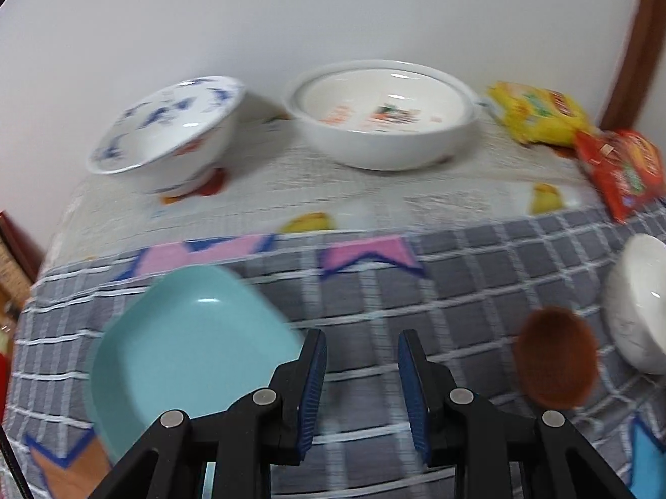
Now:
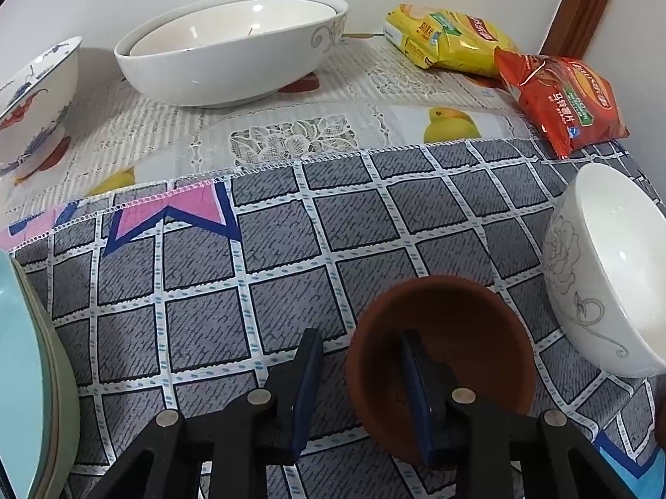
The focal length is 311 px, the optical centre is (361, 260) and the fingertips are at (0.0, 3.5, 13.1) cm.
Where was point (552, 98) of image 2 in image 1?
[613, 173]
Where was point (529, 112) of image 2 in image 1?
[597, 184]
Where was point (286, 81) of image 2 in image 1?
[438, 159]
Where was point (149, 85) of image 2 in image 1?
[333, 149]
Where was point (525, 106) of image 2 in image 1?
[595, 178]
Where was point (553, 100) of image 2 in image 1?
[614, 176]
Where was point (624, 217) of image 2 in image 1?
[657, 269]
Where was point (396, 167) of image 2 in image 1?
[517, 233]
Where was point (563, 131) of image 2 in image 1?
[621, 201]
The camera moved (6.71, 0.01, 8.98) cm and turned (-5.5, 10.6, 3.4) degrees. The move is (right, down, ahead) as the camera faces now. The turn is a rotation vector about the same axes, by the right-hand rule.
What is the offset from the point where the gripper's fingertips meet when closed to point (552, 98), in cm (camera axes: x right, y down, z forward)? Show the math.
In image 1: (613, 173)
Lens distortion: too large to triangulate
Estimated depth ≈ 20.4 cm
Right of the camera ≈ 16.5 cm
Down from the camera ≈ -14.1 cm
Offset = (right, down, depth) − fingertips = (16.5, -14.1, 20.4) − (0.0, 3.5, 13.1) = (16.5, -17.6, 7.3) cm
Between the fingers? no
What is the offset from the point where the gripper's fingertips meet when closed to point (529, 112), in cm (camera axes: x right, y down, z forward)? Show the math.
In image 1: (597, 184)
Lens distortion: too large to triangulate
Estimated depth ≈ 22.8 cm
Right of the camera ≈ 15.2 cm
Down from the camera ≈ -13.5 cm
Offset = (right, down, depth) − fingertips = (15.2, -13.5, 22.8) − (0.0, 3.5, 13.1) = (15.2, -17.0, 9.7) cm
Between the fingers? no
